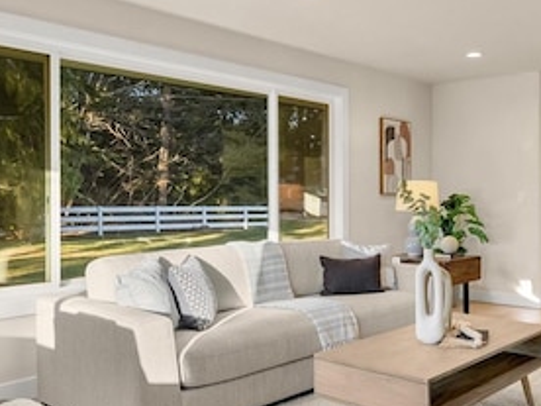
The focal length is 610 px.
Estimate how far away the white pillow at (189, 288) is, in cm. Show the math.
Edges: (186, 255), (207, 328)
Real size ≈ 39.4 cm
Size in pixels = √((207 − 186)² + (328 − 255)²) = 76 px
Depth = focal length × real size ÷ size in pixels = 610 × 39.4 ÷ 76 = 316.2 cm
